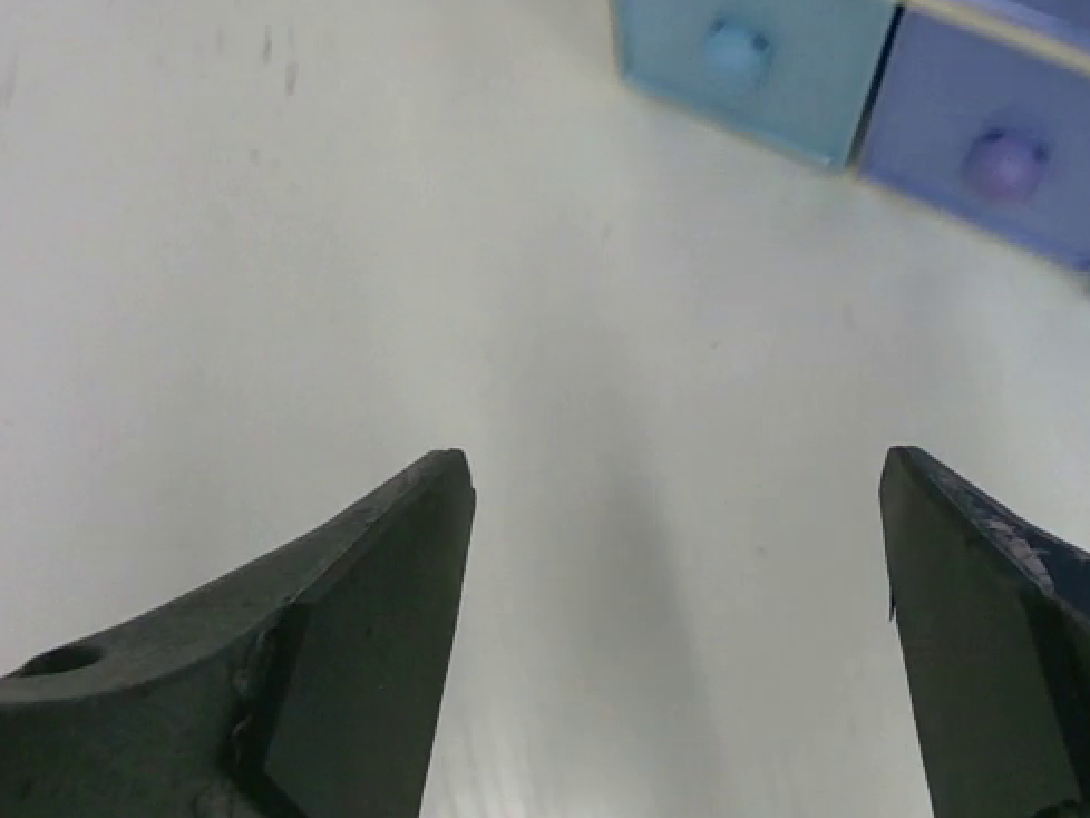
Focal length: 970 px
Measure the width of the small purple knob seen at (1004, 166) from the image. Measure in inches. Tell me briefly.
The small purple knob seen at (1004, 166) measures 0.7 in across.
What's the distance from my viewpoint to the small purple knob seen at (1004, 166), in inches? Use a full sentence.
The image puts the small purple knob seen at (1004, 166) at a depth of 9.5 in.
